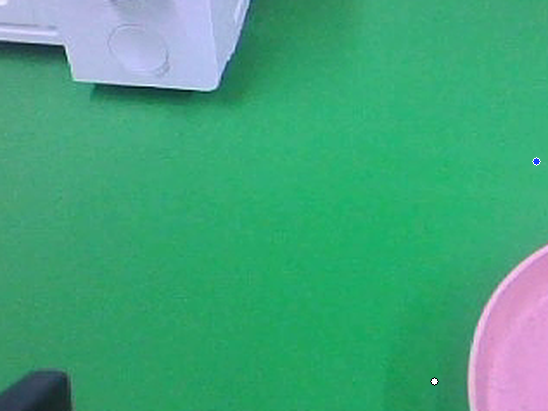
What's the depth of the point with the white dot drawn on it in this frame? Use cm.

41.0 cm

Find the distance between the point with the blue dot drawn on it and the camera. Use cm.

50.7 cm

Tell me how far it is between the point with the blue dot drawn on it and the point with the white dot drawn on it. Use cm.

16.7 cm

